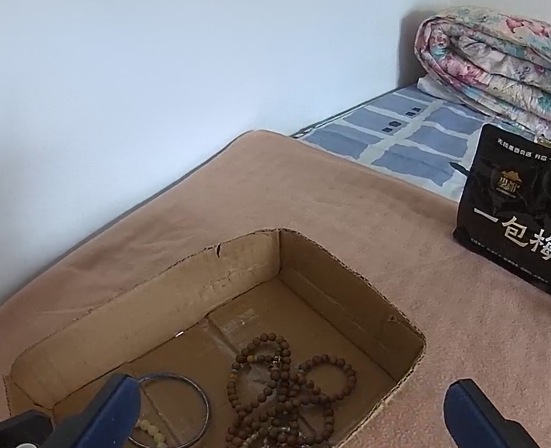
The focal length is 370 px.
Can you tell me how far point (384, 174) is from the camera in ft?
1.689

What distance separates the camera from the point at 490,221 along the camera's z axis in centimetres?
35.5

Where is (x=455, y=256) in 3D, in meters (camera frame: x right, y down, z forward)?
(0.204, 0.033, 0.382)

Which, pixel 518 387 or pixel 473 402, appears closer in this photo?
pixel 473 402

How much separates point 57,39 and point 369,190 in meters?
0.419

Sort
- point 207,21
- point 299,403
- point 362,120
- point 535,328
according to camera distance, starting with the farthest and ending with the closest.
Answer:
point 362,120, point 207,21, point 535,328, point 299,403

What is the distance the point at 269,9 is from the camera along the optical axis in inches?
20.01

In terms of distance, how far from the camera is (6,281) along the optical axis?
1.097 ft

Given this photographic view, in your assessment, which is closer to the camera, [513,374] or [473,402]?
[473,402]

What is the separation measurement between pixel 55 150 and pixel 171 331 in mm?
236

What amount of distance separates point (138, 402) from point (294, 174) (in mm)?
432

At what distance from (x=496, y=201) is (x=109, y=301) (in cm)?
38.2

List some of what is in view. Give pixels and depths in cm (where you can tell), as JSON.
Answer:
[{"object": "open cardboard box", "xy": [179, 285], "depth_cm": 28.2}, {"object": "dark bangle", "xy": [203, 404]}]

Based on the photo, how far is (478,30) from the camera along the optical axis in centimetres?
76.5

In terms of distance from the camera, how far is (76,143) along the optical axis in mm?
363

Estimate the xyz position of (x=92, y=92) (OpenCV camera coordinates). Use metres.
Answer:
(-0.201, -0.151, 0.354)

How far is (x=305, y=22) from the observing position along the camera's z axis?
1.929 ft

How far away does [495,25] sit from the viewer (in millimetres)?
734
